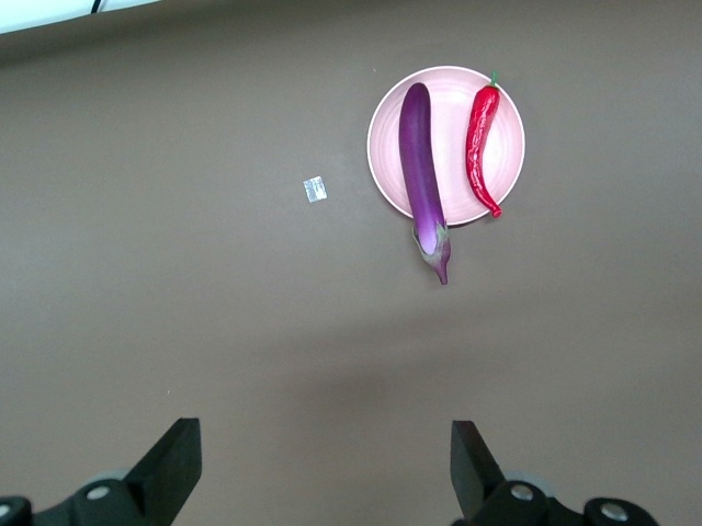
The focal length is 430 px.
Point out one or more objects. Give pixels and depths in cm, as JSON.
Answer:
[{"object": "eggplant", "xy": [422, 176], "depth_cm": 49.9}, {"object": "chili", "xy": [482, 136], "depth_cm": 53.1}, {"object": "small pale scrap", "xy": [315, 190], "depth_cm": 56.6}, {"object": "plate", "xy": [389, 136], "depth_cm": 54.6}]

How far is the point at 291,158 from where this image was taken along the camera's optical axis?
56.4 cm

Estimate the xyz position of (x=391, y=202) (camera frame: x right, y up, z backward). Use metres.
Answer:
(0.046, 0.083, -0.541)

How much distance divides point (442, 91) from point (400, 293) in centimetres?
26.7

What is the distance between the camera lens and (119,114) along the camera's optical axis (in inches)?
22.37

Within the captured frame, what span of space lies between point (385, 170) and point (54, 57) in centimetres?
47.0

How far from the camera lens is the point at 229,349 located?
0.584m

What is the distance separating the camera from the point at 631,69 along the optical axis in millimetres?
543

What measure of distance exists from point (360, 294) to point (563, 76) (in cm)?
38.8

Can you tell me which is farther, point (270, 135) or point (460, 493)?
point (270, 135)

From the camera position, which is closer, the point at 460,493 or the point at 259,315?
the point at 460,493

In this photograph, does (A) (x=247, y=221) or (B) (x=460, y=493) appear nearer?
(B) (x=460, y=493)

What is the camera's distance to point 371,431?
0.584 m

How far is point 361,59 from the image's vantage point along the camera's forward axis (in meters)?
0.553

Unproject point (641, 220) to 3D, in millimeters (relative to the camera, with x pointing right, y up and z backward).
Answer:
(377, 62, -554)

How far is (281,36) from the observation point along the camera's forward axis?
0.554 meters

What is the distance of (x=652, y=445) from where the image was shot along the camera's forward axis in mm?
572

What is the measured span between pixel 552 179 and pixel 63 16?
2.237 ft
